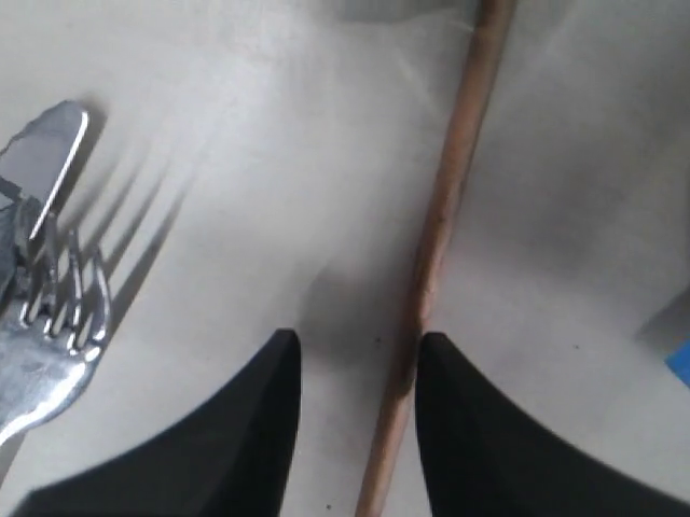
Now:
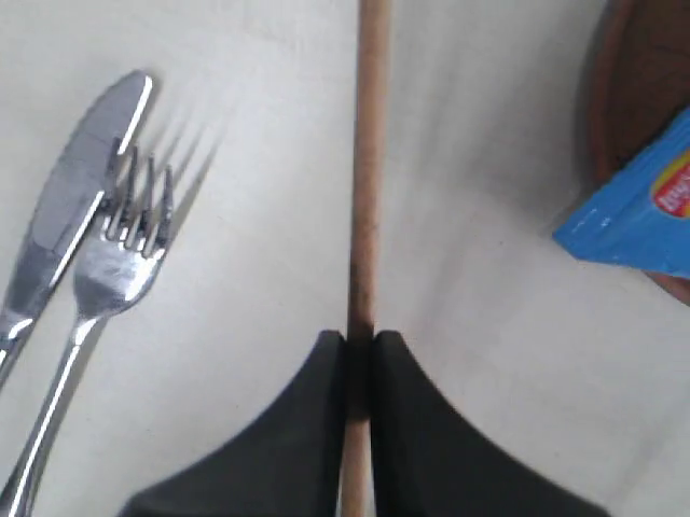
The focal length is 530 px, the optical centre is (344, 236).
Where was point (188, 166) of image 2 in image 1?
[139, 227]
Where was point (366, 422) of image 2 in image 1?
on the gripper
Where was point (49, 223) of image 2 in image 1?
out of view
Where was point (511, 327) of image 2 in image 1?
hidden
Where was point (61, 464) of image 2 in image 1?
out of view
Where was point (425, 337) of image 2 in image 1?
hidden
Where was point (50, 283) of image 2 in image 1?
out of view
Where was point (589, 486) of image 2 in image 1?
out of view
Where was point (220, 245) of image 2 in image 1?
[182, 335]
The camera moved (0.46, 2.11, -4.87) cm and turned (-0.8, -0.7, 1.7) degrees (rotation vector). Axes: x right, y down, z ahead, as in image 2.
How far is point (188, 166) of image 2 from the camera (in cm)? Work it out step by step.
In image 1: (139, 227)
Lens distortion: small
With the camera's turn undone = (139, 227) rotated by (0.8, 0.7, -1.7) degrees = (146, 226)
Parallax in y = 226 - 166 = 60 px
Pixels from centre = 226 - 236 = -10 px
Depth = (focal length × move down - pixels from centre × move ahead) / parallax = (530 × 2.11 - (-10) × (-4.87)) / 60 = (1118.3 - 48.7) / 60 = 1069.6 / 60 = 17.8 cm
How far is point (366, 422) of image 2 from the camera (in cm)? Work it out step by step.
In image 1: it moves with the camera, so can't triangulate
Estimated depth ≈ 10.1 cm
